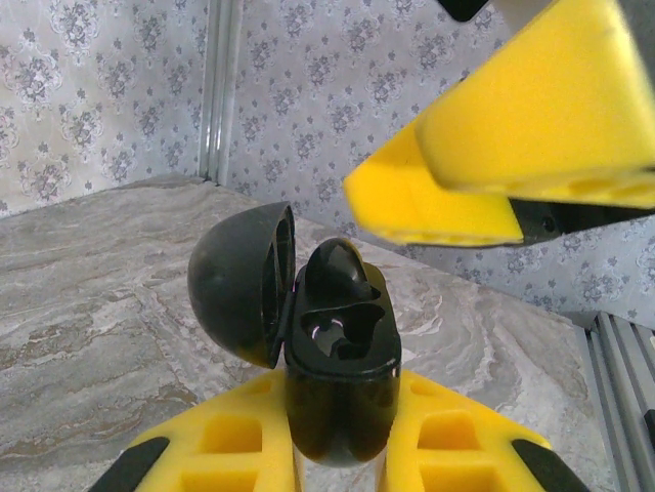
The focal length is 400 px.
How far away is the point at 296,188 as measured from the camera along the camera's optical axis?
761 mm

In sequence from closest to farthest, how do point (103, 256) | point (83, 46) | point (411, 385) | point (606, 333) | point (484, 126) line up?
point (484, 126), point (411, 385), point (103, 256), point (83, 46), point (606, 333)

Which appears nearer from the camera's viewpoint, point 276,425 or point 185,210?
point 276,425

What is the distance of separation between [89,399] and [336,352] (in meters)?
0.314

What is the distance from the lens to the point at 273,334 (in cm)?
7.1

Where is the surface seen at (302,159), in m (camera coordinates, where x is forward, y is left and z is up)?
(0.734, 0.042, 0.158)

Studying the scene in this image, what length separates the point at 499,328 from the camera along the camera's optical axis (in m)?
0.508

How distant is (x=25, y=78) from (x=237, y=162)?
379 mm

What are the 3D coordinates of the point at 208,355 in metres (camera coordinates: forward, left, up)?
(0.369, 0.108, -0.100)

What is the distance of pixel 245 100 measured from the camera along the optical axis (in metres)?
0.743

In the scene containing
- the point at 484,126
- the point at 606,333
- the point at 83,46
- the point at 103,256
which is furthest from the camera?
the point at 606,333

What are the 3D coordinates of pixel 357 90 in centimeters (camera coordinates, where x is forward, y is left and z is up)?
(64.5, -5.2, 25.0)

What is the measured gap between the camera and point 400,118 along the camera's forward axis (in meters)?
0.630

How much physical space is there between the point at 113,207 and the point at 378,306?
0.593 m

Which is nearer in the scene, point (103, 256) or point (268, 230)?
point (268, 230)

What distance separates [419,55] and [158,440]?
24.87 inches

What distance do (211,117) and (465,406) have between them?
782 millimetres

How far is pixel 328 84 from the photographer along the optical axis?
26.09 inches

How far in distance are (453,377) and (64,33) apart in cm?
60.6

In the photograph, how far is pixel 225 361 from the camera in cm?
36.7

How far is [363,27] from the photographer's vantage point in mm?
607

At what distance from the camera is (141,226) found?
54.4cm

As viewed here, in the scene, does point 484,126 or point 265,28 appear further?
point 265,28
